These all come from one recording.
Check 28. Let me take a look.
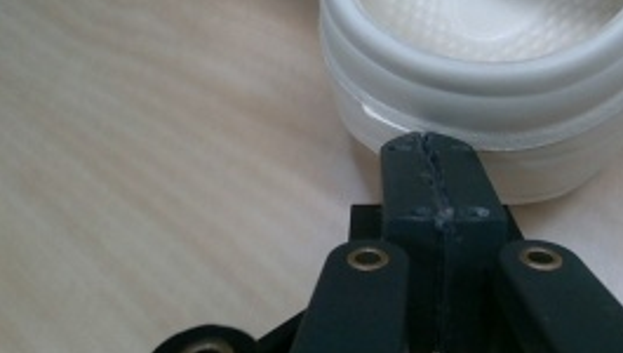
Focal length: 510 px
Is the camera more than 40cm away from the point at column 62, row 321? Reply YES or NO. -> NO.
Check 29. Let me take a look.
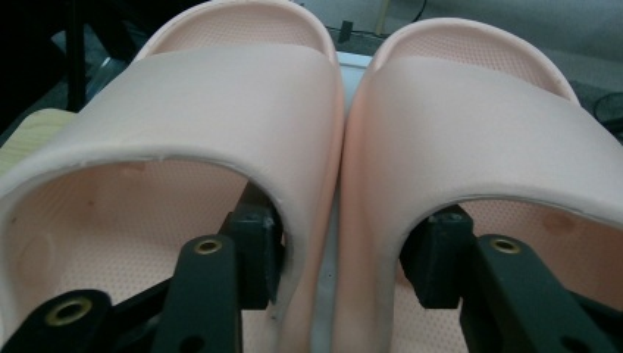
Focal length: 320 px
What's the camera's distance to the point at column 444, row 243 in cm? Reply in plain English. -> The point at column 444, row 243 sits about 7.2cm away.
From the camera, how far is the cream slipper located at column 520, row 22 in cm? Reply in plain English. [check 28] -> 13.3cm, roughly.
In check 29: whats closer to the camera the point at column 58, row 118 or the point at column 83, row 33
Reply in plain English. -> The point at column 58, row 118, it seems.
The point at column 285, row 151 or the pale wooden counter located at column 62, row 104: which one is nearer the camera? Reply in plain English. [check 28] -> Closer: the point at column 285, row 151
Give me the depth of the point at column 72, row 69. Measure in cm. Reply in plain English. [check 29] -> Close to 126.3cm.
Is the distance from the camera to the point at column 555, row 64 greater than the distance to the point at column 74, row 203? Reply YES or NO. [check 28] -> NO.
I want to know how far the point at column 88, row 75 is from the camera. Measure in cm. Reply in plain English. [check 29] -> Looks like 136.8cm.
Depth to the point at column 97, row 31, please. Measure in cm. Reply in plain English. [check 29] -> Looks like 127.8cm.
